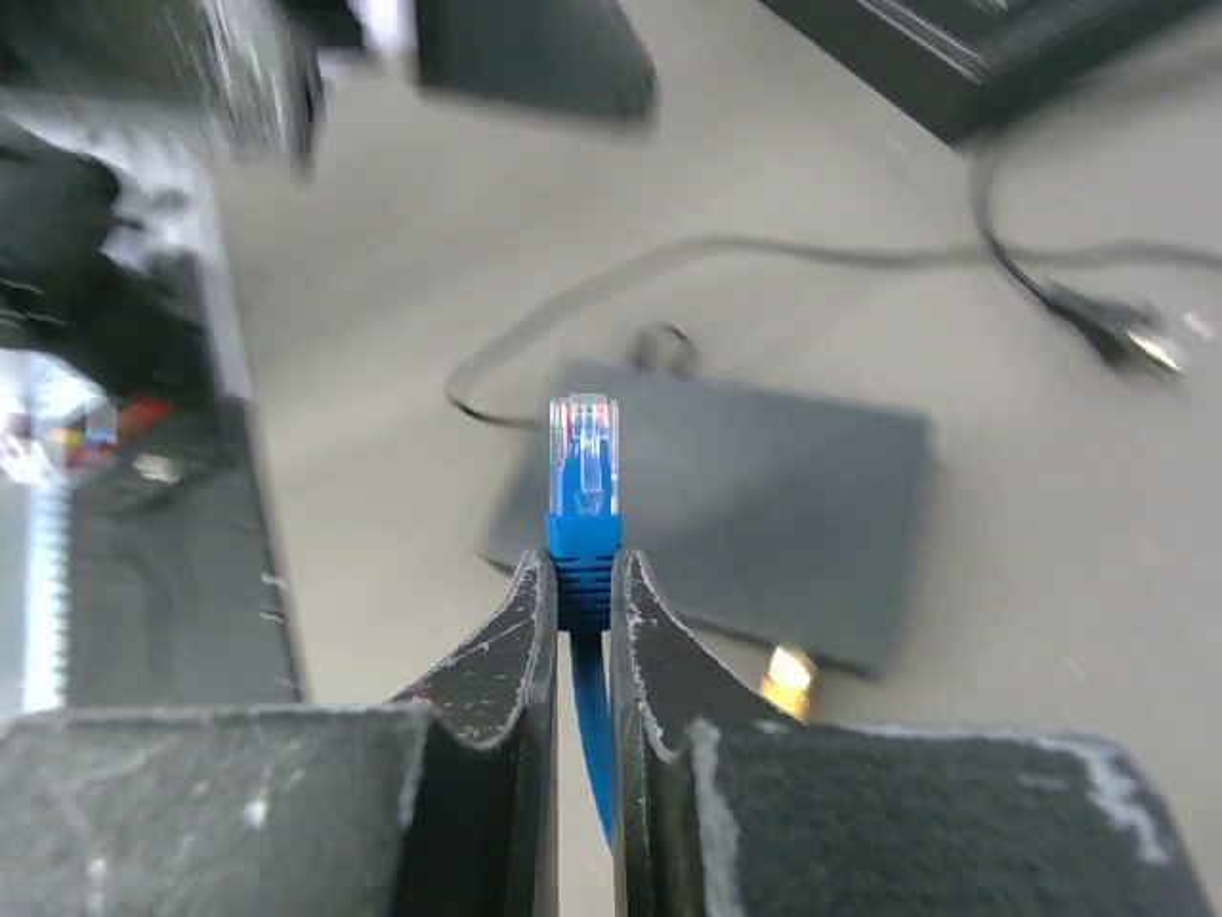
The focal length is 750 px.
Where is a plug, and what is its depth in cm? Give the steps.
Pixel: (1121, 333)
Opposite edges: (1105, 360), (1119, 302)
Size in pixels = sqrt((1119 - 1105)**2 + (360 - 302)**2) = 60 px
Actual size ~ 2.4 cm
Depth = focal length * actual size / size in pixels = 750 * 2.4 / 60 = 30.0 cm
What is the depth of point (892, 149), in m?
0.390
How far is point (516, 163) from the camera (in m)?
0.465
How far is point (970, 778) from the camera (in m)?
0.032
